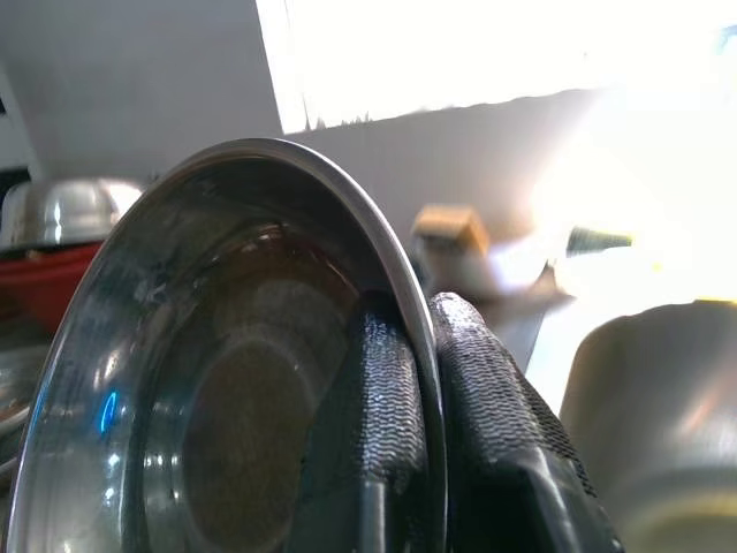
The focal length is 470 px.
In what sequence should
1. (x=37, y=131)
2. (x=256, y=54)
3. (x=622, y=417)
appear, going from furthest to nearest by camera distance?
(x=37, y=131)
(x=256, y=54)
(x=622, y=417)

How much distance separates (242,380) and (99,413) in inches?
2.34

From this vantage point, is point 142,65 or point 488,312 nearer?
point 488,312

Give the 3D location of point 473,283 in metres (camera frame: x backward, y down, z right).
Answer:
(-0.454, 0.012, 0.102)

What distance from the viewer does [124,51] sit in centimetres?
78.5

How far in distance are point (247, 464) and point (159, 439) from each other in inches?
1.81

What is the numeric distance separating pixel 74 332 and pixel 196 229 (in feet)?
0.19

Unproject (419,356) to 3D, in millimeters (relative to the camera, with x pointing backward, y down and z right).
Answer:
(-74, 13, 8)

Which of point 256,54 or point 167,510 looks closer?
point 167,510

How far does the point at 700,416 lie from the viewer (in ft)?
1.33

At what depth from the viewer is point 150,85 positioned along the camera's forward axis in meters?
0.78

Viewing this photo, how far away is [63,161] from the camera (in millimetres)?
923

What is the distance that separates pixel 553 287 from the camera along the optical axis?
0.45 m

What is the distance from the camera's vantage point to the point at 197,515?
0.15 m

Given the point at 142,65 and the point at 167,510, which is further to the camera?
the point at 142,65

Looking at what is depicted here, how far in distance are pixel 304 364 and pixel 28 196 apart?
1.887 ft

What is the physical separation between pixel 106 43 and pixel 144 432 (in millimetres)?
847

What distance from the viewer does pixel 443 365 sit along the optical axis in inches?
2.87

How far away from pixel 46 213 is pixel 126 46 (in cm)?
39.5

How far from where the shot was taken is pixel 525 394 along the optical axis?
0.07 m

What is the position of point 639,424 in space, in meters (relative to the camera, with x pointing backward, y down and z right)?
(-0.396, 0.130, 0.230)

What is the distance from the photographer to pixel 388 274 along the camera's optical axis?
0.271ft

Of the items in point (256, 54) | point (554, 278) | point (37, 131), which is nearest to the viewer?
point (554, 278)
